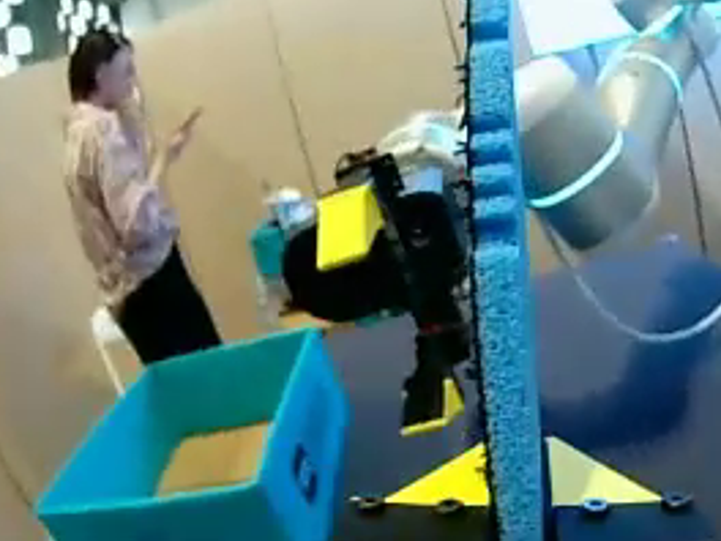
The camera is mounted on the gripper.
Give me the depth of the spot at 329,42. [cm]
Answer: 231.4cm
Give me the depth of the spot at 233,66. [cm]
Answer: 248.9cm
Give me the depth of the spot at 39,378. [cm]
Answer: 208.4cm
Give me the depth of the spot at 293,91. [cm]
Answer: 244.1cm
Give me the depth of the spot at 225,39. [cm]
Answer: 245.9cm
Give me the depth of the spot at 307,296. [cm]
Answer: 37.2cm
